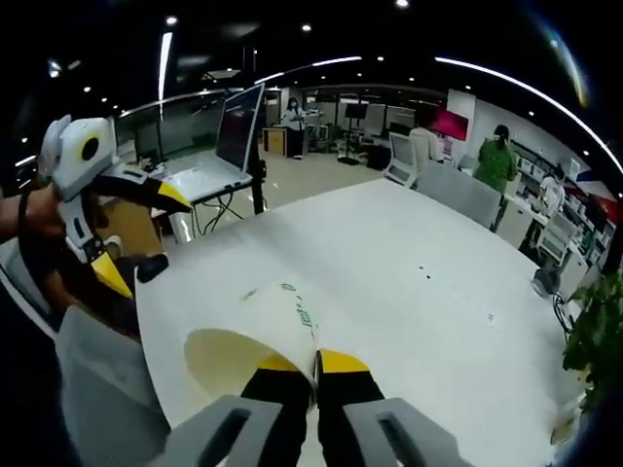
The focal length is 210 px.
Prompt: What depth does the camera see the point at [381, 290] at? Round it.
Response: approximately 0.41 meters

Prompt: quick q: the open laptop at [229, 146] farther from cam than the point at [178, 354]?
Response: yes

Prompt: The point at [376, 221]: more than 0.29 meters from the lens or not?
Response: yes

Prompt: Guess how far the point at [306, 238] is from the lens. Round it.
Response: approximately 0.54 meters

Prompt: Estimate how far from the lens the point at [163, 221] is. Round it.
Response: approximately 1.71 meters

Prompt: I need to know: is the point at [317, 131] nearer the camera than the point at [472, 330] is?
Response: no

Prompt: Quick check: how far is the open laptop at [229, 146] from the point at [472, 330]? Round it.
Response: approximately 0.79 meters

